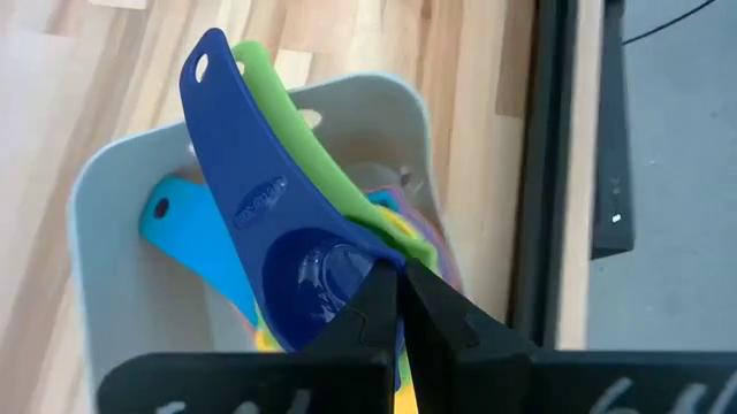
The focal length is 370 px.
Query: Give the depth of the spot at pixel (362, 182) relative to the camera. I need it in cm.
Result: Around 23 cm.
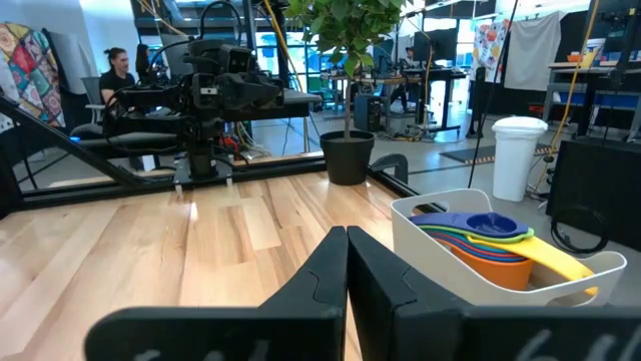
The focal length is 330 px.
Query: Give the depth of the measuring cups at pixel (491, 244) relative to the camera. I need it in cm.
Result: Around 35 cm.
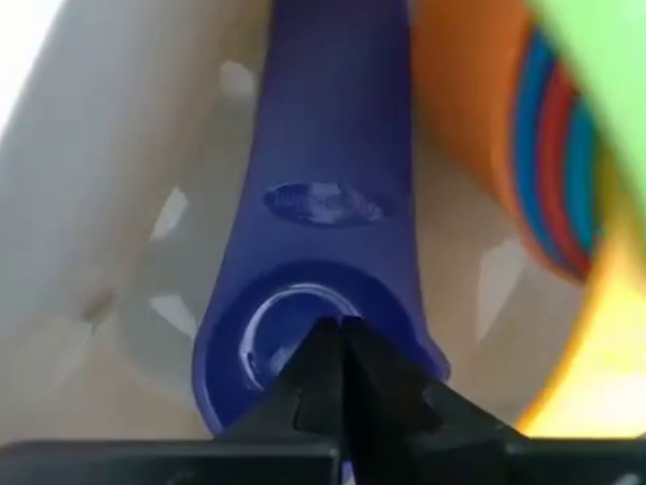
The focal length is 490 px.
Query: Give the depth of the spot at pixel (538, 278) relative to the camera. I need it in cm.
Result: Around 17 cm.
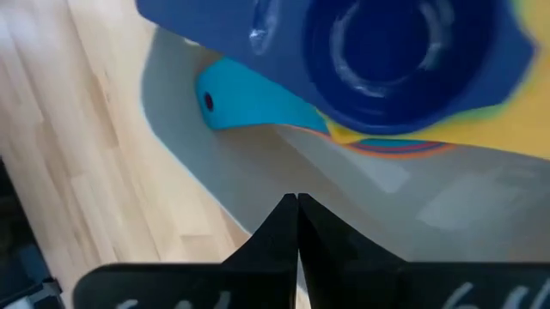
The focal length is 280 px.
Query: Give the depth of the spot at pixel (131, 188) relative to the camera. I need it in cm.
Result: Around 30 cm.
